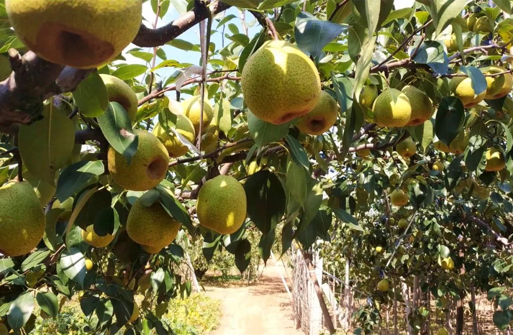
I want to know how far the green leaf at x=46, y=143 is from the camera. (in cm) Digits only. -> 76.1
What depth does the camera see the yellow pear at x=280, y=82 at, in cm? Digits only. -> 74.0
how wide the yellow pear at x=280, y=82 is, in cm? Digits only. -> 9.4
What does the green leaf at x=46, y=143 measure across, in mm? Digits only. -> 69
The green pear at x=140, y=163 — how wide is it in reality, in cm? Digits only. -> 7.8
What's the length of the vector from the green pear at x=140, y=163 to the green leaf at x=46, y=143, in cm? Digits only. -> 11.6
